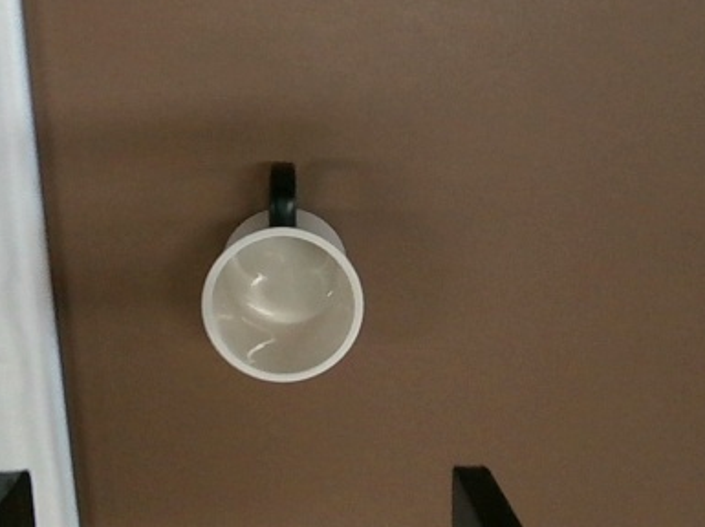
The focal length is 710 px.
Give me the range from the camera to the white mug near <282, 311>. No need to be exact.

0.51 m

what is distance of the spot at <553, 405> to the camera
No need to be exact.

0.54 m

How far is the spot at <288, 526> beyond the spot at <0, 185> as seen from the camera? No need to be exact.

0.09 m

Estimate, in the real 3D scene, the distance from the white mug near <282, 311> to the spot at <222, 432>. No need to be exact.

0.11 m

